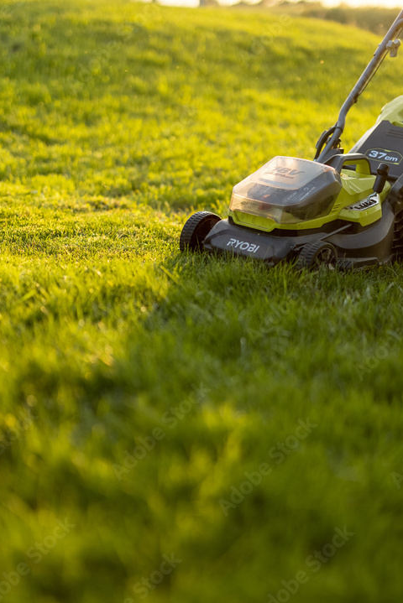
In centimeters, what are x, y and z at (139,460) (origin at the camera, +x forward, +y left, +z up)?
(221, 19, -50)

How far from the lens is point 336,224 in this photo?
473 centimetres

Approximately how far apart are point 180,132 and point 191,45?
611 centimetres

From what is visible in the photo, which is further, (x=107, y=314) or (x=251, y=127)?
(x=251, y=127)

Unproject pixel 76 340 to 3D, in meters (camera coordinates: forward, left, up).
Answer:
(3.09, 0.54, -0.17)

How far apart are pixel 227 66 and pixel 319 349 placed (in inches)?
533

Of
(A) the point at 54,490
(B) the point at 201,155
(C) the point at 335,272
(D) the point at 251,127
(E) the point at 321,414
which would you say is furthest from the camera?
(D) the point at 251,127

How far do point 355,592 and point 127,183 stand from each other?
7.03 meters

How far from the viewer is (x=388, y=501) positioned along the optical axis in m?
2.12

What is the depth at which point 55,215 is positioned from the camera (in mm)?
6561

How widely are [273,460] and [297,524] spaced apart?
26 centimetres

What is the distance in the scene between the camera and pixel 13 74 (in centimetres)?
1246

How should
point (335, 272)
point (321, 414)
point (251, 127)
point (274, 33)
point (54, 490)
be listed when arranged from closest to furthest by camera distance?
1. point (54, 490)
2. point (321, 414)
3. point (335, 272)
4. point (251, 127)
5. point (274, 33)

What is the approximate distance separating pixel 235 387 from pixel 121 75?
11.8m

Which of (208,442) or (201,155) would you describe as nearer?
(208,442)

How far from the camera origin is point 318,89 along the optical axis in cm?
1541

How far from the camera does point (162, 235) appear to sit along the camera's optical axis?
5.99 m

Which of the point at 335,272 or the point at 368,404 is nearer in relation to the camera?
the point at 368,404

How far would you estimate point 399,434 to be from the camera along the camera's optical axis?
2.53m

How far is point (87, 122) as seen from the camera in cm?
1110

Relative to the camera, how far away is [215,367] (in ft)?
9.51

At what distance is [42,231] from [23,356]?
312 cm

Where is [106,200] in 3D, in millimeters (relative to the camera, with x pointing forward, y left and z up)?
(7534, 1006, 1061)
